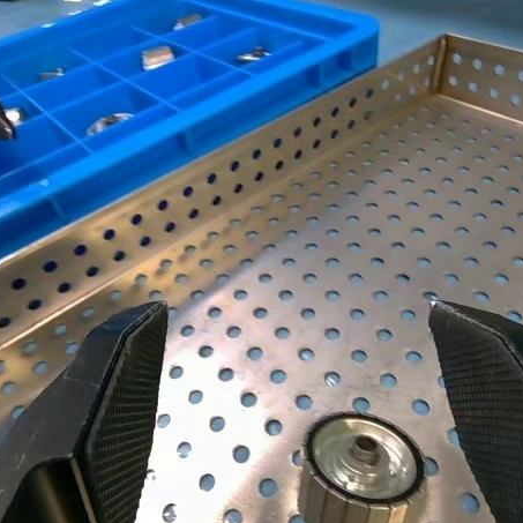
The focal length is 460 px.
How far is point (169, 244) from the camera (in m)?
0.241
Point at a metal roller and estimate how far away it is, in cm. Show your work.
Position in the image: (361, 490)
Edge pixels: (301, 479), (423, 479)
Span in the image = 423 - 301 = 122 px
Real span ~ 3.6 cm
Distance = focal length * real span / span in the image = 460 * 3.6 / 122 = 13.6 cm
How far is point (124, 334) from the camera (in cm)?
7.8
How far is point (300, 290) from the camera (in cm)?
21.1
